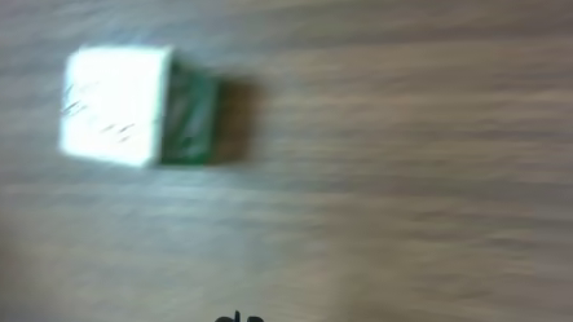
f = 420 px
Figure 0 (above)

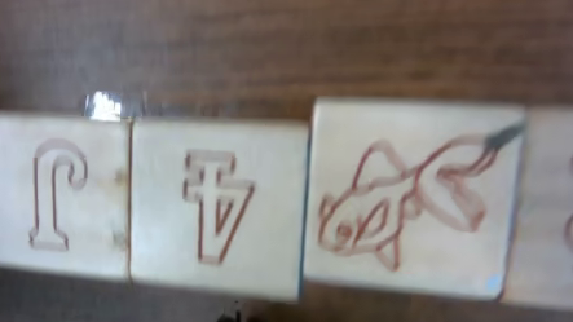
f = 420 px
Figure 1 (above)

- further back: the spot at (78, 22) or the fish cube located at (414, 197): spot at (78, 22)
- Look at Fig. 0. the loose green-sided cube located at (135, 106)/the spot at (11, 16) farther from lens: spot at (11, 16)
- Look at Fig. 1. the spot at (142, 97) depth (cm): 9.9
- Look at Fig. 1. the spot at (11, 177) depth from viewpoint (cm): 7.2
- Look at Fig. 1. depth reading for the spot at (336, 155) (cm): 6.6
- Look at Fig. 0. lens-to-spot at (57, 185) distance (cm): 15.2
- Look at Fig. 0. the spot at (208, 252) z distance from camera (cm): 13.3
